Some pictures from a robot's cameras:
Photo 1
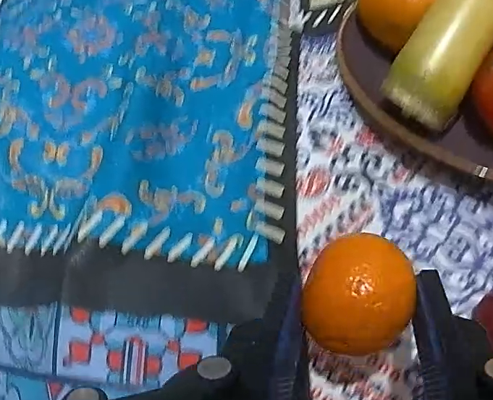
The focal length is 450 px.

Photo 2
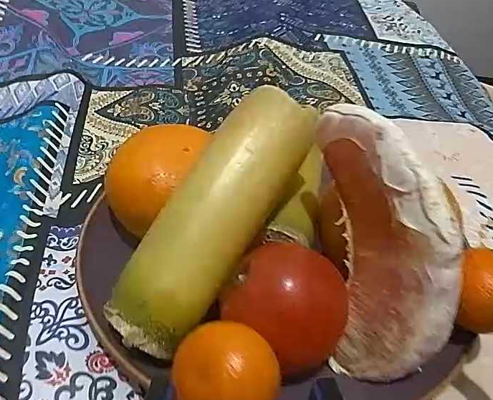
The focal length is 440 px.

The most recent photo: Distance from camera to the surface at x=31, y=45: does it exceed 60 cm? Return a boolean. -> false
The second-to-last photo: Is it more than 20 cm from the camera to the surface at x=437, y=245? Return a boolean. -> false
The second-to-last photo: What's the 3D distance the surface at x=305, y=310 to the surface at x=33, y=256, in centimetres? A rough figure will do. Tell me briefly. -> Around 15 cm, point to point.
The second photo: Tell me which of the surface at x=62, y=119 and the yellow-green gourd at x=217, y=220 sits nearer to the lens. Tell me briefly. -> Closer: the yellow-green gourd at x=217, y=220
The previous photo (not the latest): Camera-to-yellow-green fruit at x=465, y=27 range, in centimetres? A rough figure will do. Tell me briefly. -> Roughly 17 cm.
